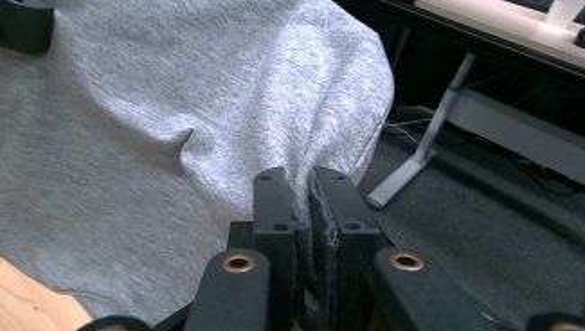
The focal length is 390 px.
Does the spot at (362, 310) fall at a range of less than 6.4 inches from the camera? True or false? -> true
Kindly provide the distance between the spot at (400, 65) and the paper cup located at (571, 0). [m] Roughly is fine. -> 1.03 meters
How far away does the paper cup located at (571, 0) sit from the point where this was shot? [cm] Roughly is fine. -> 98 centimeters
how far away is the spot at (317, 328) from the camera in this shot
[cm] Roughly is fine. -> 9 centimeters
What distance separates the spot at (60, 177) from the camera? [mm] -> 184 millimeters
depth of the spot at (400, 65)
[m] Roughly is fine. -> 2.00 meters
